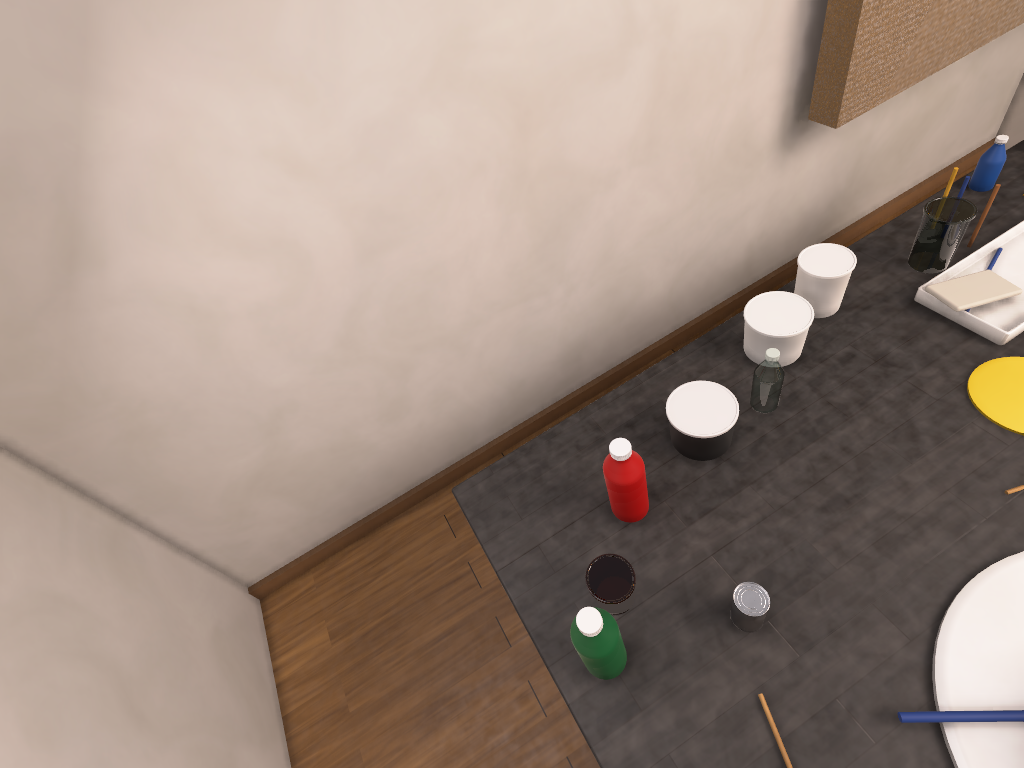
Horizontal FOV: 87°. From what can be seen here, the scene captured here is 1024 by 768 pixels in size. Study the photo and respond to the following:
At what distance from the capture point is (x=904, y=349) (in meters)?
1.57

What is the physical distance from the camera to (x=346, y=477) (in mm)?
2232

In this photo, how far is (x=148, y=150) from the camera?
1.26 metres

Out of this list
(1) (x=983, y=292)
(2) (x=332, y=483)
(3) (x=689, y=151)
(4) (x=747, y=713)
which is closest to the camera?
(4) (x=747, y=713)

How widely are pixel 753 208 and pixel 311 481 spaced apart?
2217 mm

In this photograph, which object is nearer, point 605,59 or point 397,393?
point 605,59

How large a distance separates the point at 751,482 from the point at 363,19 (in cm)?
150.8

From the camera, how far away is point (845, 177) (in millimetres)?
2592

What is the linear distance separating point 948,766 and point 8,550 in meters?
2.11

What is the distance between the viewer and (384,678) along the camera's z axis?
206.1cm

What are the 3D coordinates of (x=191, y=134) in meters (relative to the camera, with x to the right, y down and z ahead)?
(-0.756, -0.589, 1.281)

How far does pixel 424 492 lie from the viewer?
2.49 metres

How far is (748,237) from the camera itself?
99.26 inches

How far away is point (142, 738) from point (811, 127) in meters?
3.10

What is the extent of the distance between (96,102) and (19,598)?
116.8 cm

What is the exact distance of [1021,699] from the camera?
3.330ft

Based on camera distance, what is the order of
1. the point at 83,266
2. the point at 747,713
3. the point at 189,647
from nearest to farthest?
1. the point at 747,713
2. the point at 83,266
3. the point at 189,647

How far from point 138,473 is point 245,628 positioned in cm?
80.8

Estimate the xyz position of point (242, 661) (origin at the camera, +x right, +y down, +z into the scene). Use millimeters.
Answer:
(-1004, 1034, 2023)

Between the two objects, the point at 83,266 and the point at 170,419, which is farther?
the point at 170,419

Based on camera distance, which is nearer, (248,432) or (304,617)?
(248,432)

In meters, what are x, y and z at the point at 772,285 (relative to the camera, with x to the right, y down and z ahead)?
(1.349, -0.510, 2.811)

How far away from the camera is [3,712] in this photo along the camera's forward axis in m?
1.13
